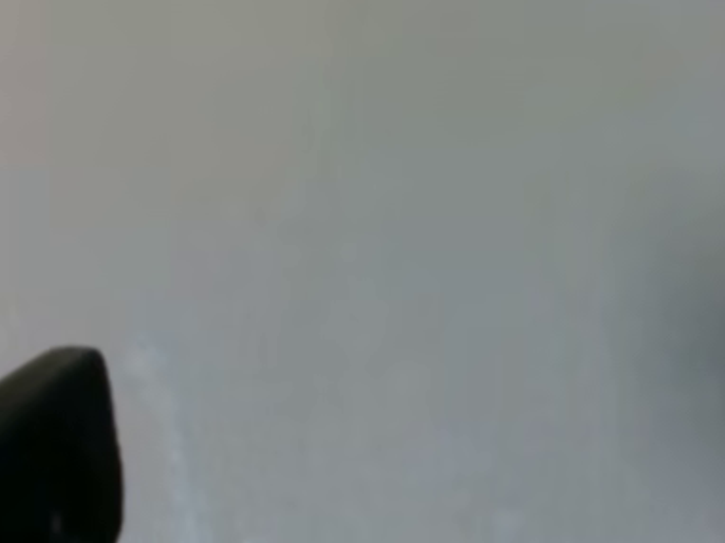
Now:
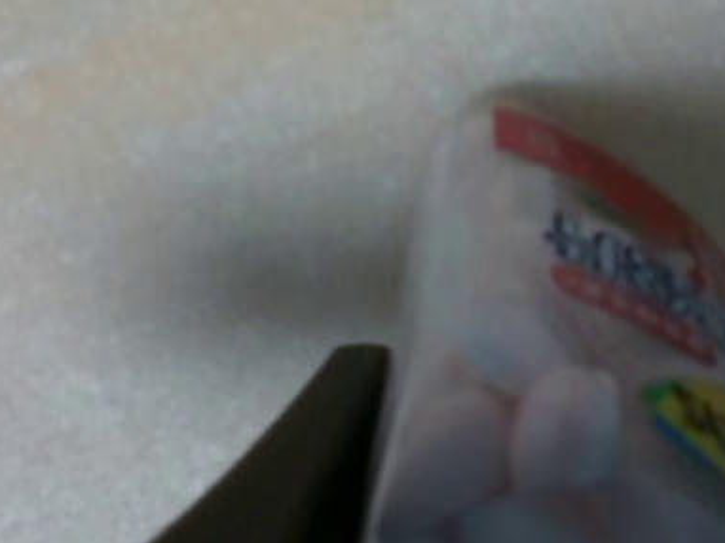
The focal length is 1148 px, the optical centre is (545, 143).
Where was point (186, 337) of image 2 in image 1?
out of view
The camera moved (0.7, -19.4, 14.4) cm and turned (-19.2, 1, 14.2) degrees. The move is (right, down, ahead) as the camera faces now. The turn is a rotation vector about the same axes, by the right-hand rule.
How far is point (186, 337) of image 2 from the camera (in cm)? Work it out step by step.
Match in image 1: out of view, so can't triangulate
Depth ~ 14.3 cm
